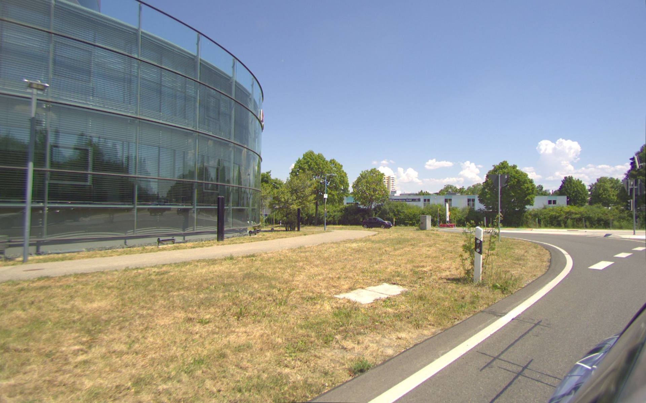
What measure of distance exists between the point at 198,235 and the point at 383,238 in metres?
8.71

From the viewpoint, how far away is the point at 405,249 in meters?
10.6

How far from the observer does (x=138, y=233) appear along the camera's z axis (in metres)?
12.6

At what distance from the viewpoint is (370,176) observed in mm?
71598

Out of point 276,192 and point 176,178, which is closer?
point 176,178

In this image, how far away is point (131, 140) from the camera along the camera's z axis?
1330 cm

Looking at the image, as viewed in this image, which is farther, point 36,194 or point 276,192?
point 276,192

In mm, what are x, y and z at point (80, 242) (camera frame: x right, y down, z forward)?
(-8552, 1560, 11996)

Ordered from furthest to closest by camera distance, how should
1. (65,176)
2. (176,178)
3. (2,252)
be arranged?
(176,178) → (65,176) → (2,252)

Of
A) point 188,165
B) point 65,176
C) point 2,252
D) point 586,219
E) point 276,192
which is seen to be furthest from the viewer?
point 586,219

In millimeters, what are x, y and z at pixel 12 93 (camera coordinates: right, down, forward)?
(-9349, -3066, 10208)

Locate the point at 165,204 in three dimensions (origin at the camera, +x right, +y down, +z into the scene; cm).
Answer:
(-660, 27, 1439)

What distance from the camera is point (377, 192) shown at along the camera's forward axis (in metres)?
70.0

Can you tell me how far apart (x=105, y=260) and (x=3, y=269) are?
193cm

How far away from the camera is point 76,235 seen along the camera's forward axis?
36.8 feet

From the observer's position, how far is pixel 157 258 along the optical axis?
9053 mm

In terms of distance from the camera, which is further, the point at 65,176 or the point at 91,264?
the point at 65,176

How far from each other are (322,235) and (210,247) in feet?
21.6

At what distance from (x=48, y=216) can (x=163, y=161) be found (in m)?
4.44

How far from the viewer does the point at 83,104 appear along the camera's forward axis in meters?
11.5

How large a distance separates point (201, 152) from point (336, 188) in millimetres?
47193

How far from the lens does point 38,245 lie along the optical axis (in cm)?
1121

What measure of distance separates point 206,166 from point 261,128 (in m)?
8.85
